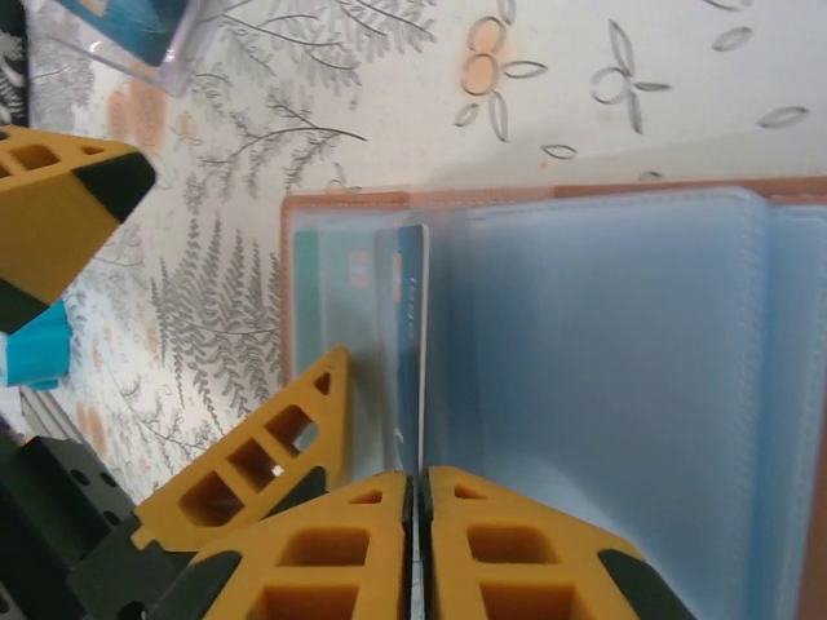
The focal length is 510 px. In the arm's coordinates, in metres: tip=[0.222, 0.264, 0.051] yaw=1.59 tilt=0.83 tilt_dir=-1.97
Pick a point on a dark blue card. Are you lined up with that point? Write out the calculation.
Dark blue card: at (412, 322)
Spot straight below the gripper: (519, 441)
Offset right in the picture ≈ -0.018 m
Offset up in the picture ≈ 0.027 m
Picture right, in the arm's axes = (cos(yaw), sin(yaw)) = (cos(1.59), sin(1.59)) = (-0.019, 1.000)
Picture up, in the arm's axes = (-sin(yaw), cos(yaw)) = (-1.000, -0.019)
Move = offset right * picture right + offset up * picture up = -0.018 * (-0.019, 1.000) + 0.027 * (-1.000, -0.019) = (-0.027, -0.019) m
Target = tip + move = (0.222, 0.264) + (-0.027, -0.019) = (0.195, 0.245) m
Distance to move = sqrt((-0.027)^2 + (-0.019)^2) = 0.033 m
Lined up (within 0.02 m)? 0.033 >= 0.02, so no
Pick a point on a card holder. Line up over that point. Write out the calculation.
Card holder: at (607, 361)
Spot straight below the gripper: (519, 441)
Offset right in the picture ≈ 0.020 m
Offset up in the picture ≈ 0.023 m
Picture right, in the arm's axes = (cos(yaw), sin(yaw)) = (cos(1.59), sin(1.59)) = (-0.019, 1.000)
Picture up, in the arm's axes = (-sin(yaw), cos(yaw)) = (-1.000, -0.019)
Move = offset right * picture right + offset up * picture up = 0.020 * (-0.019, 1.000) + 0.023 * (-1.000, -0.019) = (-0.023, 0.020) m
Target = tip + move = (0.222, 0.264) + (-0.023, 0.020) = (0.199, 0.284) m
Distance to move = sqrt((-0.023)^2 + 0.020^2) = 0.030 m
Already lined up (within 0.02 m)? 0.030 >= 0.02, so no
